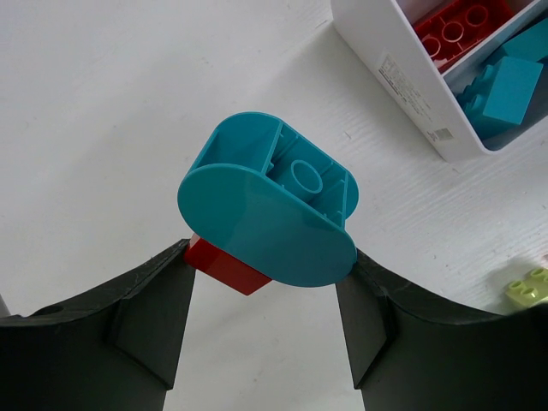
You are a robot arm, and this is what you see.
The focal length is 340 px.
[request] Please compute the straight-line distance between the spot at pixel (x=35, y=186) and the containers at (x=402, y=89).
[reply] The 3D distance between the spot at pixel (x=35, y=186) and the containers at (x=402, y=89) comes to 13.2 in.
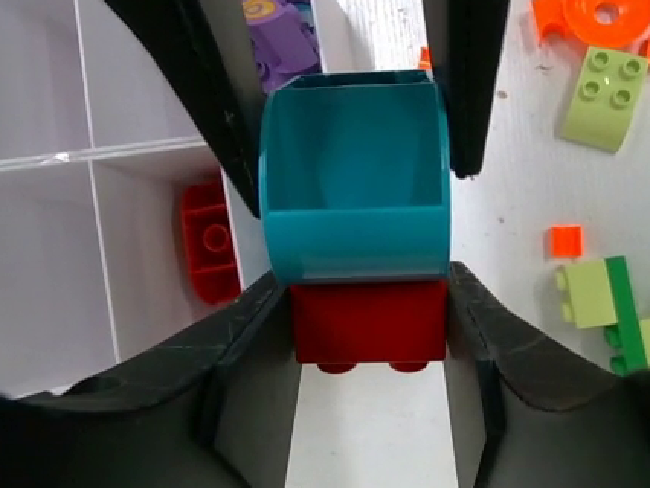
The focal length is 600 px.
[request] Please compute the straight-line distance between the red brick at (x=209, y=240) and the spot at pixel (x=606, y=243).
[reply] The 3D distance between the red brick at (x=209, y=240) and the spot at pixel (x=606, y=243) comes to 8.1 in.
